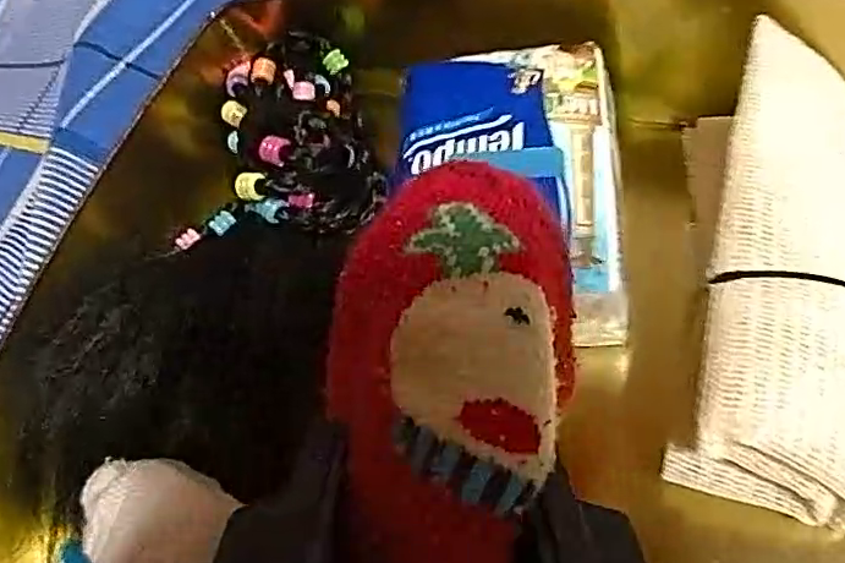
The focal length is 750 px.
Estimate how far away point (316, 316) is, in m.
0.18
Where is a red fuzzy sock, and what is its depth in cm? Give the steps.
Location: (451, 369)
Opposite edges: (344, 488), (548, 472)
Size in the image = √((548 - 344)² + (488 - 472)²) = 205 px
Real size ≈ 2.8 cm
Distance = focal length × real size / size in the image = 750 × 2.8 / 205 = 10.2 cm
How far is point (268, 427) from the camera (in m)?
0.16
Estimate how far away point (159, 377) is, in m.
0.17
